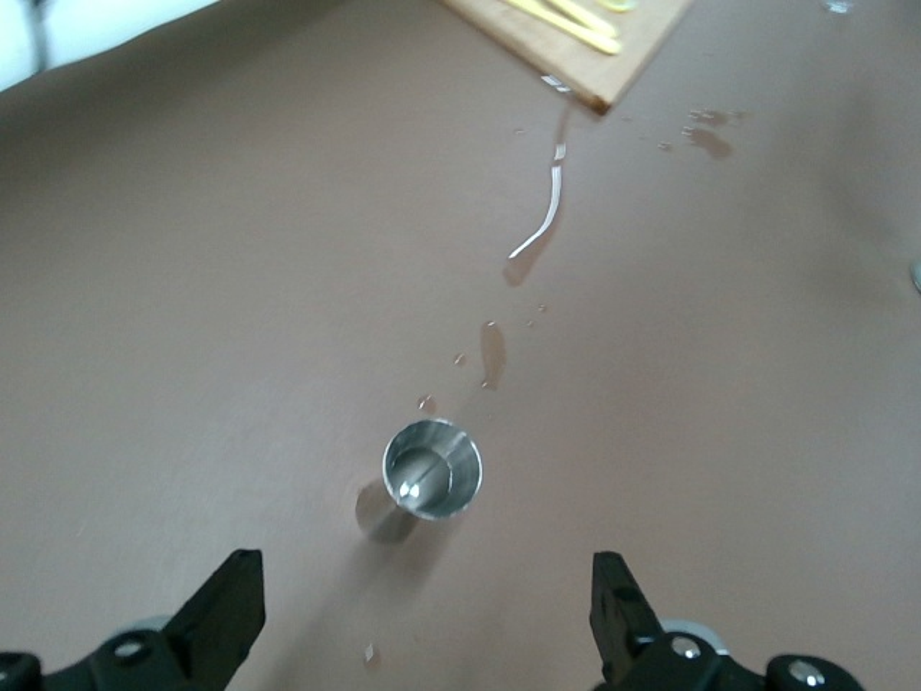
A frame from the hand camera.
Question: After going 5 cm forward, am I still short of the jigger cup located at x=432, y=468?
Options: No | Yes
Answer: Yes

